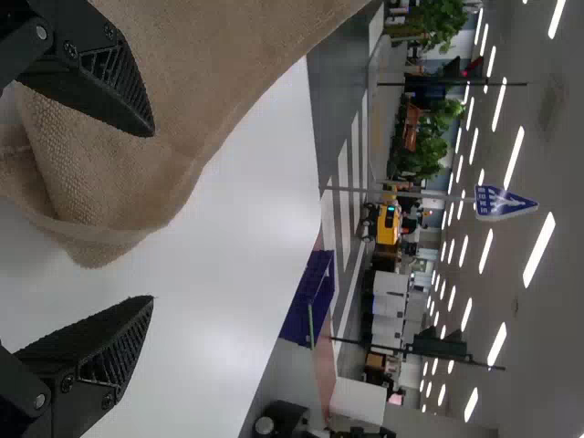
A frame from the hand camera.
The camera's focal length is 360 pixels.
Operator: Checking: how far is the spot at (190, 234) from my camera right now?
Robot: Approximately 351 mm
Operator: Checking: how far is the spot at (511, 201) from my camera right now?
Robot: Approximately 3100 mm
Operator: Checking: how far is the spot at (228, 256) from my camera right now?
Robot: Approximately 424 mm
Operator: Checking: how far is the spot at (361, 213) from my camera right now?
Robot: Approximately 7342 mm
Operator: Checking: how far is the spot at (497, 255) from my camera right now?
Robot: Approximately 6677 mm
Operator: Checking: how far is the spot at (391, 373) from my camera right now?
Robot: Approximately 10045 mm
